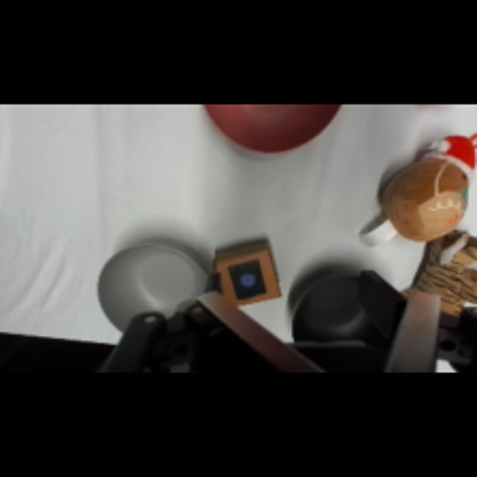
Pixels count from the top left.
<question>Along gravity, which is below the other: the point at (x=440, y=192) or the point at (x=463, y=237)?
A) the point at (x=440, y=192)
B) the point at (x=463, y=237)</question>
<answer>B) the point at (x=463, y=237)</answer>
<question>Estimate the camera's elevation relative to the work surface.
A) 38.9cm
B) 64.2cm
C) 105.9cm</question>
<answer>A) 38.9cm</answer>
